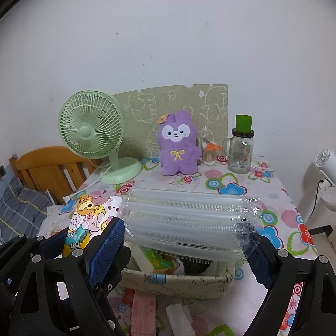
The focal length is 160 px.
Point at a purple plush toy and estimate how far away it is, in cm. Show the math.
Position in the image: (177, 144)
Edges: (158, 145), (196, 141)
Span in the image = √((196 - 158)² + (145 - 141)²) = 38 px
Real span ≈ 12.5 cm
Distance from the camera = focal length × real span / span in the image = 160 × 12.5 / 38 = 52.6 cm
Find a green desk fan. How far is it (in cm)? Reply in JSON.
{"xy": [93, 129], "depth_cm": 37.1}
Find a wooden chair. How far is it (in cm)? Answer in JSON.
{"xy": [52, 168], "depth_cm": 69.7}
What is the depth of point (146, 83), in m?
0.49
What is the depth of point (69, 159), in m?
0.65
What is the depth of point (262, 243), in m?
0.08
